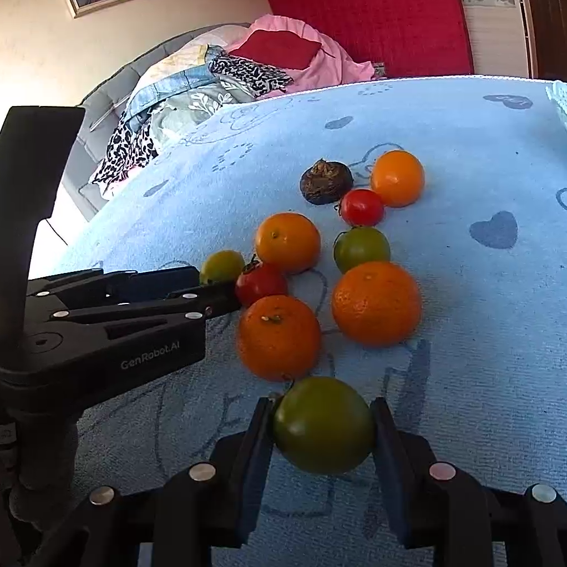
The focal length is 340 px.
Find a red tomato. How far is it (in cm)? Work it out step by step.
Location: (361, 206)
Edges: (338, 207), (384, 207)
Apparent span = 384 - 338 = 46 px
Real span ≈ 2.9 cm
Depth = focal length * real span / apparent span = 340 * 2.9 / 46 = 21.4 cm
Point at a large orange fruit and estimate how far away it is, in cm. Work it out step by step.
Location: (376, 298)
Edges: (331, 304), (421, 304)
Apparent span = 421 - 331 = 90 px
Real span ≈ 3.9 cm
Depth = focal length * real span / apparent span = 340 * 3.9 / 90 = 14.7 cm
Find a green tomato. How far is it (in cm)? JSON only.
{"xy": [324, 429], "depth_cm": 10.0}
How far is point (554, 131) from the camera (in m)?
0.23
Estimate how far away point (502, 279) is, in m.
0.16
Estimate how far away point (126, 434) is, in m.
0.16
